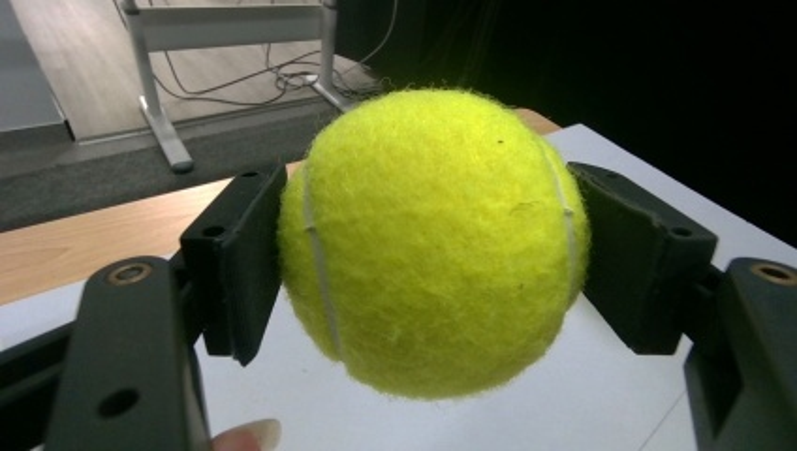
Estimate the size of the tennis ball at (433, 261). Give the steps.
Physical size ≈ 6.6 cm
Edges: (433, 91), (433, 399)
Size in the image = 399 - 91 = 308 px
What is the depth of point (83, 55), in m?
2.008
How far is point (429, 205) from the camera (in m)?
0.075
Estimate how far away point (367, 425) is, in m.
0.246
